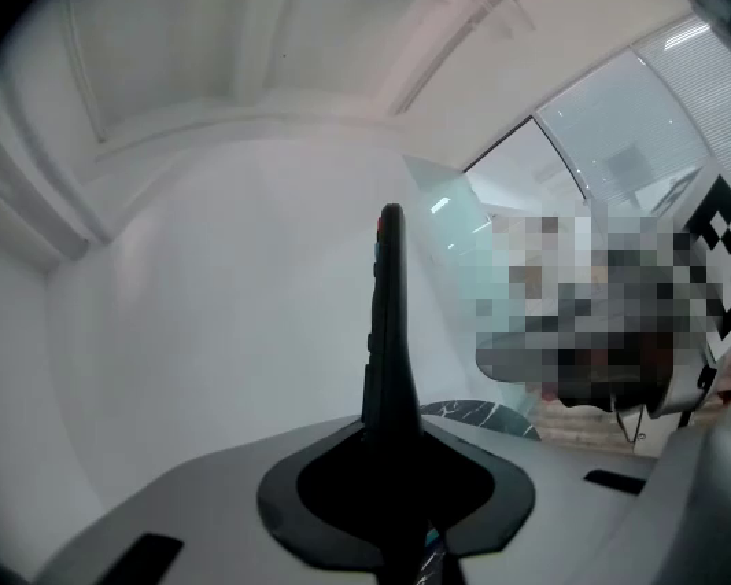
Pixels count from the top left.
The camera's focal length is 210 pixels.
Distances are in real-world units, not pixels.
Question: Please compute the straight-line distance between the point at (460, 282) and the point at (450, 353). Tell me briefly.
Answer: Estimated: 519 millimetres.

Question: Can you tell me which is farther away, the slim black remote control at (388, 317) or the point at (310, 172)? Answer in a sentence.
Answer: I think the point at (310, 172).

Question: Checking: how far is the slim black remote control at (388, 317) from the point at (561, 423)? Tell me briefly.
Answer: Just about 1806 millimetres.

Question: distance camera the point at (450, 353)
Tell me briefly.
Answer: Maybe 1172 millimetres.

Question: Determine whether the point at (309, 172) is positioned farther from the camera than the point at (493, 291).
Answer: no

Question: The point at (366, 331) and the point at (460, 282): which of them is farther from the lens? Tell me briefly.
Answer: The point at (460, 282).

